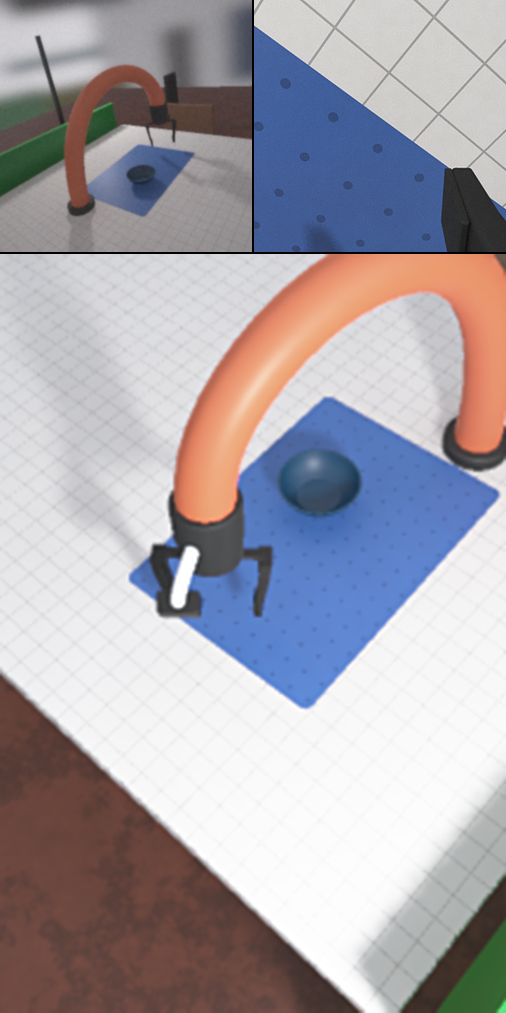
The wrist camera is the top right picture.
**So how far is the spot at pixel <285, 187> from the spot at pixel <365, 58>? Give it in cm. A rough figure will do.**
8 cm.

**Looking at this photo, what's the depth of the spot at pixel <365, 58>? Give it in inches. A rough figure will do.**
5 in.

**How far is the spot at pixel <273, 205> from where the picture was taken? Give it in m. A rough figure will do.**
0.15 m.

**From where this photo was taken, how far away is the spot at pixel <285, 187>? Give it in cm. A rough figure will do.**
14 cm.

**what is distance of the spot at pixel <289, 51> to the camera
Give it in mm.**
120 mm.

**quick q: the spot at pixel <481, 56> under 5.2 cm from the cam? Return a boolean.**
False

